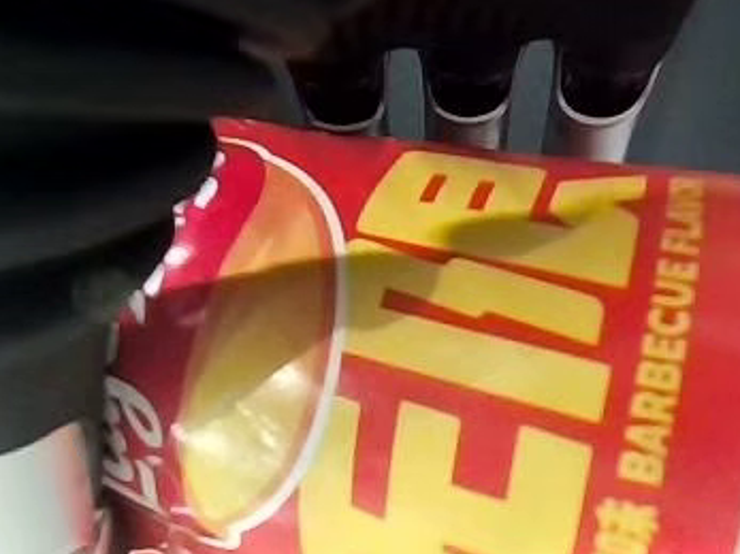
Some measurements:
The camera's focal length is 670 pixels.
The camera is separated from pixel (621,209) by 81 millimeters.
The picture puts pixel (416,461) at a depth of 74 millimeters.
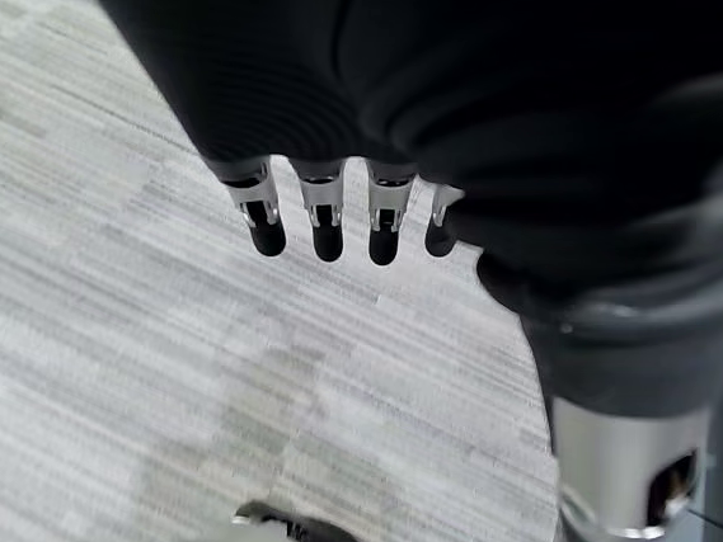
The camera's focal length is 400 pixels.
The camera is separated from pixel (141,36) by 72 millimeters.
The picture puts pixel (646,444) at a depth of 59 millimeters.
